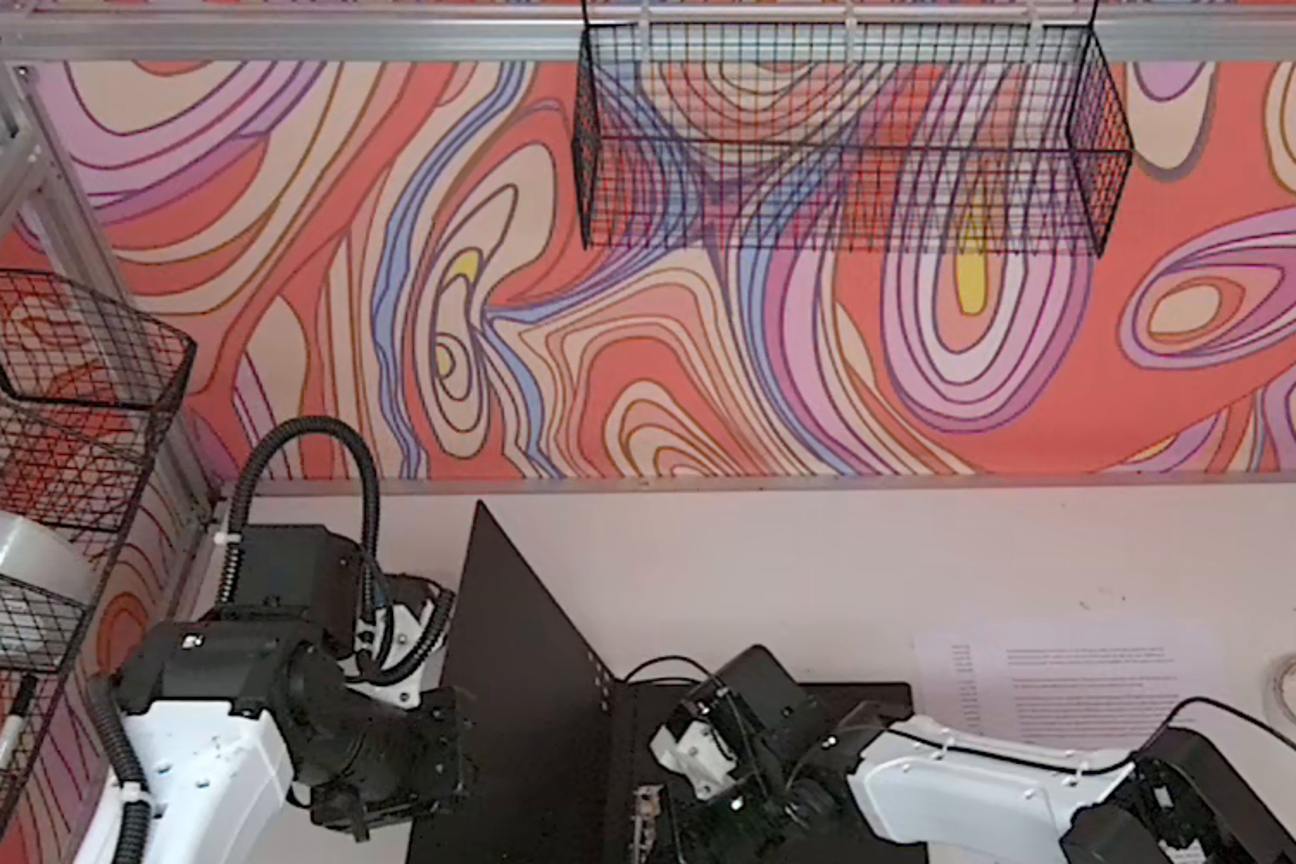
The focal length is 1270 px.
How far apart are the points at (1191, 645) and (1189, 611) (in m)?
0.040
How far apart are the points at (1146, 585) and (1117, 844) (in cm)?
63.9
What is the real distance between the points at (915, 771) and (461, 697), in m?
0.263
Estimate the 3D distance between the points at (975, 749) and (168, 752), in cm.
40.2
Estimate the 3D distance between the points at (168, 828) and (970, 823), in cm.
39.3
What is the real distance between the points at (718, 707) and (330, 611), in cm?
26.5
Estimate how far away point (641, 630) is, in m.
1.131
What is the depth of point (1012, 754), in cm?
67.0
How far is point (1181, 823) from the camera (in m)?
0.632
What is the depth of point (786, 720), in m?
0.816
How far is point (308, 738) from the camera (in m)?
0.591
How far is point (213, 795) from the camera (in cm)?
51.1
